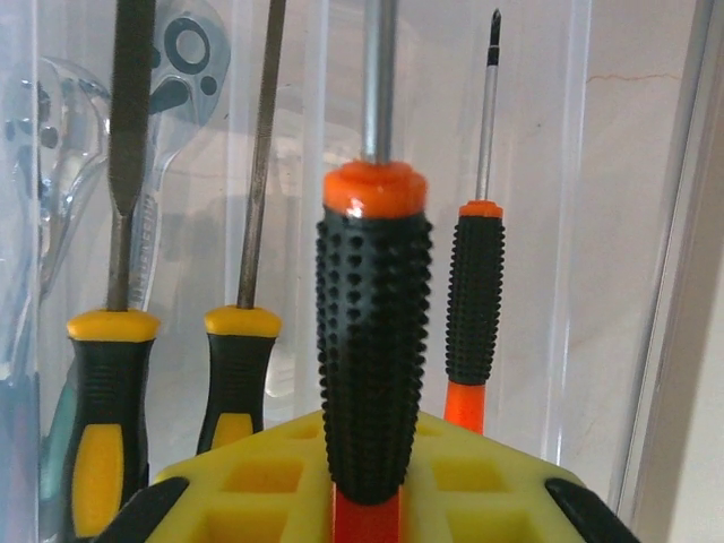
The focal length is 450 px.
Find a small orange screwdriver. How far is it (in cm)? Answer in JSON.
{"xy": [475, 306], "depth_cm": 11.2}
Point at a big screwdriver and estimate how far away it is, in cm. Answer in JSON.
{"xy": [373, 341], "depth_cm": 5.1}
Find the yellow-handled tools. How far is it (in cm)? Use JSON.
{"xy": [108, 417], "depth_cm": 9.0}
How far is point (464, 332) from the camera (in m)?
0.11
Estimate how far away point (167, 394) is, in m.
0.21
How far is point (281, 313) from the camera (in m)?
0.22
